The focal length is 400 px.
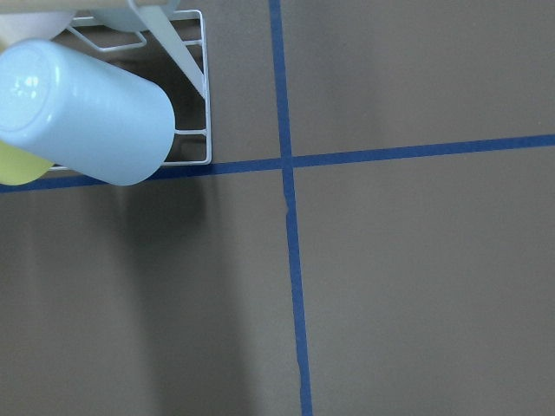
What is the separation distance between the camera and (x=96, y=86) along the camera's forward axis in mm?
210

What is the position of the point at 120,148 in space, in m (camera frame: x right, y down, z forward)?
(-0.092, -0.034, 0.234)

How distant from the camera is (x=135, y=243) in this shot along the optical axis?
358 millimetres

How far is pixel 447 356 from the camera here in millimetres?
356

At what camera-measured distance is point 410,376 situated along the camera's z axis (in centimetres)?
35.6

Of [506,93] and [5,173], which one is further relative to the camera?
[506,93]

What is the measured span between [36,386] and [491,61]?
1.634ft

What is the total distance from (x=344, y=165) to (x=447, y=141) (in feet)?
0.302

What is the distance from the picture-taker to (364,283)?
0.356 m

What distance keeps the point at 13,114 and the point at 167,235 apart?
0.585ft

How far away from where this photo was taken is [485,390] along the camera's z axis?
0.355 meters

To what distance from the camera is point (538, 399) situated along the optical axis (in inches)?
13.97

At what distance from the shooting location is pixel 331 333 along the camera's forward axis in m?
0.357

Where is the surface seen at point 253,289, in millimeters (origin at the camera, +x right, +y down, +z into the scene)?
(-22, 73, 357)

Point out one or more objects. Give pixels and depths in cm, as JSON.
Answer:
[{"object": "light blue cup", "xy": [88, 113], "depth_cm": 20.7}]

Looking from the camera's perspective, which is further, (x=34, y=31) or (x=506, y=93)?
(x=506, y=93)

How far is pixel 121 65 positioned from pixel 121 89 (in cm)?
15.0
